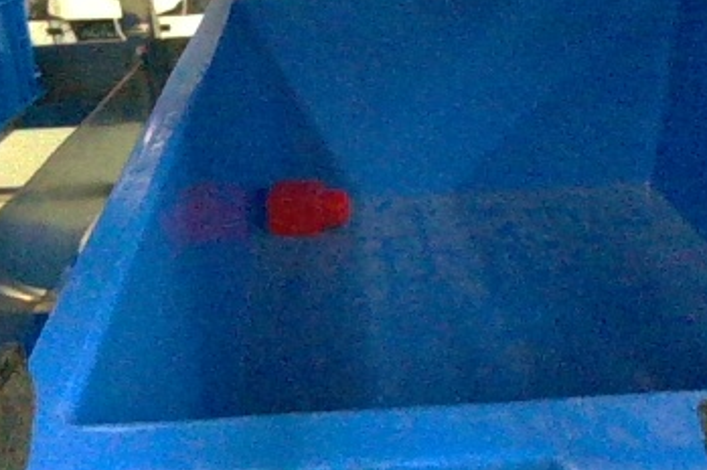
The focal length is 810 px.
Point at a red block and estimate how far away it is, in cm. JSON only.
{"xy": [308, 207], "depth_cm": 61.0}
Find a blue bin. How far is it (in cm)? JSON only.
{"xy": [489, 460], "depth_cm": 16.2}
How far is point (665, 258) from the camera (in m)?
0.556
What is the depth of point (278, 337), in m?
0.504
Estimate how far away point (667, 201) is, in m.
0.622
